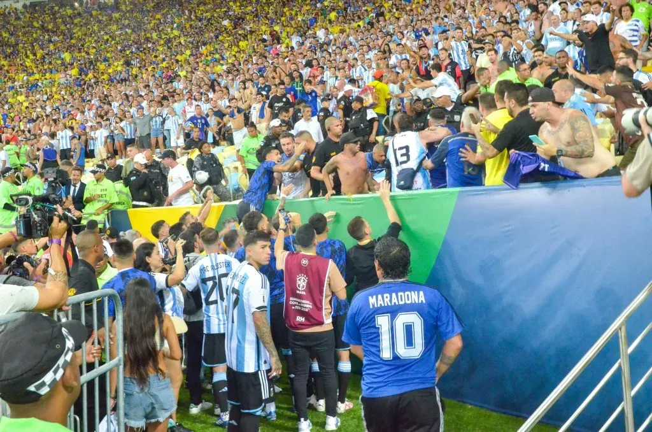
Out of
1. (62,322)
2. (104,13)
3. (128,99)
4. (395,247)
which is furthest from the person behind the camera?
(104,13)

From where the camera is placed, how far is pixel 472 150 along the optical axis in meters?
6.46

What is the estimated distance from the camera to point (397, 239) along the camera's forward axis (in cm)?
411

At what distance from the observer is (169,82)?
25.0 metres

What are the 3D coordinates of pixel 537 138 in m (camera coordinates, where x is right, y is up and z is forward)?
(1.56, 0.57, 4.84)

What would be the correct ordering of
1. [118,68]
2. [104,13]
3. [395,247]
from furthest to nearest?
[104,13] > [118,68] > [395,247]

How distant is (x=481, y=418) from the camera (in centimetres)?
588

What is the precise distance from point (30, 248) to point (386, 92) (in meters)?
7.68

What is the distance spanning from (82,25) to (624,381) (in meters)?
39.4

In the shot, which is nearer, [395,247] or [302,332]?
[395,247]

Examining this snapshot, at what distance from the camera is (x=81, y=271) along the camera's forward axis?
504 centimetres

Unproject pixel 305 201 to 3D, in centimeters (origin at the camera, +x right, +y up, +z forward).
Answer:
(-25, 18, 783)

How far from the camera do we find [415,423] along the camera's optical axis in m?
3.84

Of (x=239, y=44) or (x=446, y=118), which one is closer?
(x=446, y=118)

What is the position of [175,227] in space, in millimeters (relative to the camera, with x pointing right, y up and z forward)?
(-1872, -139, 8141)

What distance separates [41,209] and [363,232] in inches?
114

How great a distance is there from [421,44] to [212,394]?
9446mm

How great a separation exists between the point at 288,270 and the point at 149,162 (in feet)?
25.6

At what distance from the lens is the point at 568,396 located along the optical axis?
5.38m

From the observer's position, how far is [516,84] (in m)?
5.98

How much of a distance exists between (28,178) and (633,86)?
11.3 metres

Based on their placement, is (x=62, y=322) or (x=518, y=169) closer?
(x=62, y=322)

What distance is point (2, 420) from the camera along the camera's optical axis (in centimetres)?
198
